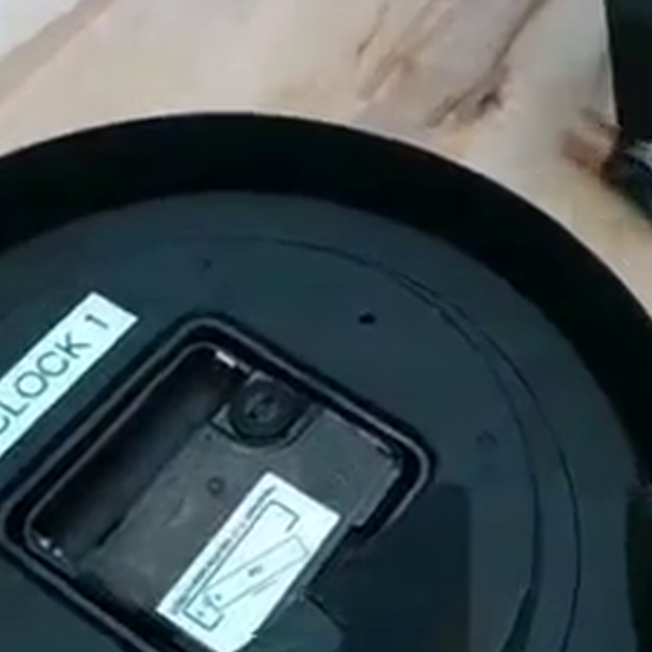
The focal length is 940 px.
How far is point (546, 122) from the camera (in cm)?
30.5
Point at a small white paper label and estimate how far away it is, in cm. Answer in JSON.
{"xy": [229, 589], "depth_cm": 17.7}
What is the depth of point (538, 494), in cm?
20.0
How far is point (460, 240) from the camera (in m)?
0.241
